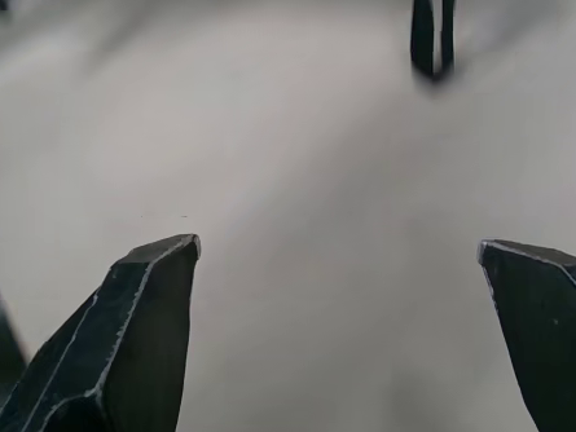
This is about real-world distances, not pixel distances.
distance from the point at column 522, row 274 to the point at column 104, row 303: 66 mm
the point at column 498, row 39 depth from viewpoint: 214 mm
foreground pick, the point at column 100, row 331 vs the point at column 522, row 274: The point at column 100, row 331
the point at column 557, row 329 camera distance: 74 mm
the point at column 104, row 303 depth value: 69 mm
depth reading for the point at column 117, row 272: 76 mm
camera range to the point at column 187, row 258: 95 mm
